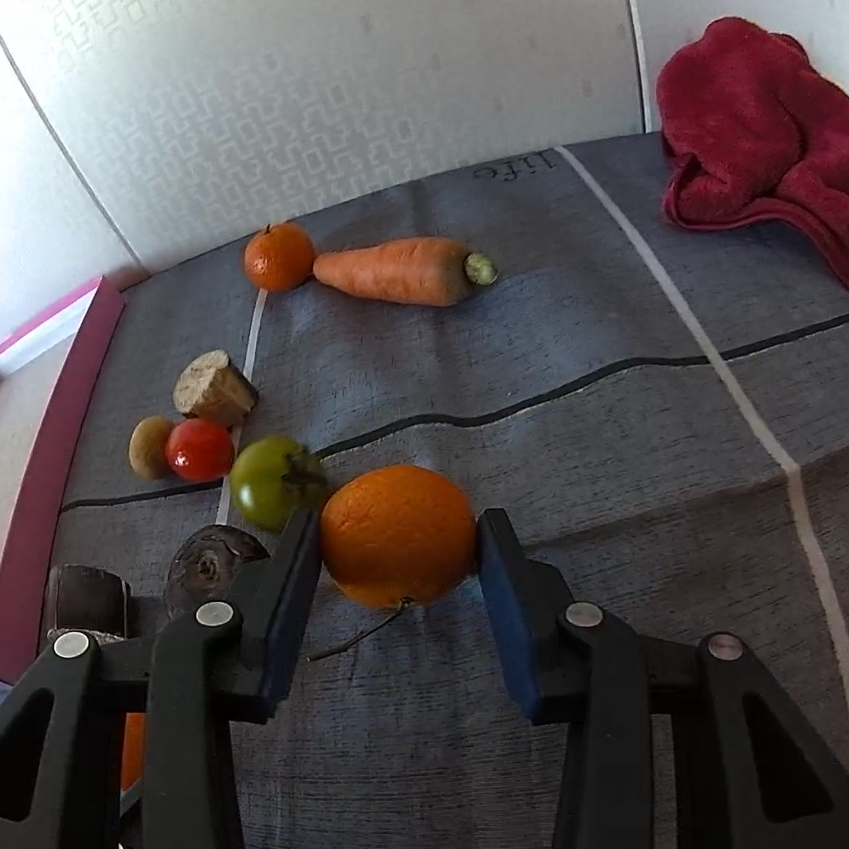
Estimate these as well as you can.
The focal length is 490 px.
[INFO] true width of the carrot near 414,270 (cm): 2.8
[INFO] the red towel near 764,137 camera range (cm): 17.1
